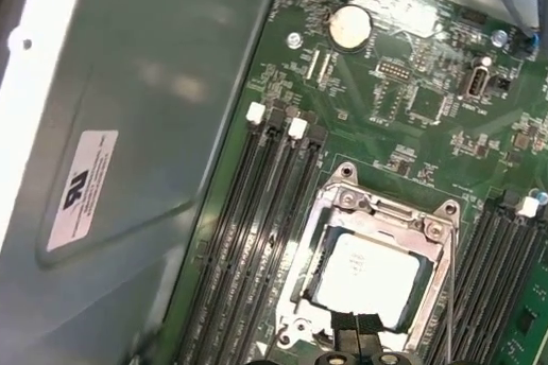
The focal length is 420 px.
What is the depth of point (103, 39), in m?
0.09
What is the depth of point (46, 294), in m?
0.10
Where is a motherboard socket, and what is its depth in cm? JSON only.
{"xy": [388, 207], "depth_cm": 21.0}
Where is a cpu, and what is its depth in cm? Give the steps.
Position in the image: (363, 277)
Edges: (325, 265), (409, 296)
Size in pixels = √((409 − 325)² + (296 − 265)²) = 90 px
True size ≈ 4.5 cm
Distance = focal length × true size ÷ size in pixels = 420 × 4.5 ÷ 90 = 21.0 cm
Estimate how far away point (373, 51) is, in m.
0.21
